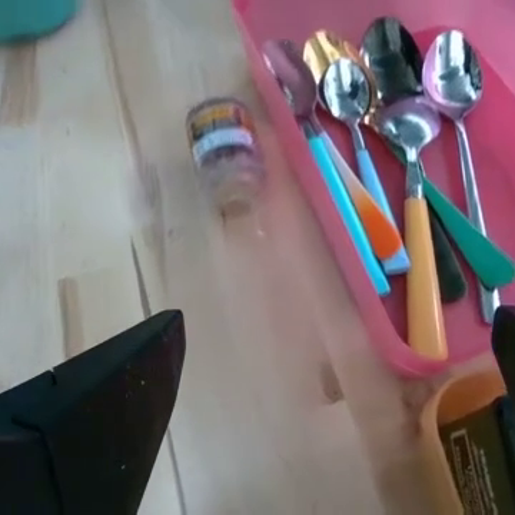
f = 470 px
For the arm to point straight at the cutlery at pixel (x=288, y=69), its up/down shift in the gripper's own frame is 6 cm up.
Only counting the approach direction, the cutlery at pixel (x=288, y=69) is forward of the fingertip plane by 23 cm.
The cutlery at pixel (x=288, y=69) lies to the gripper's left.
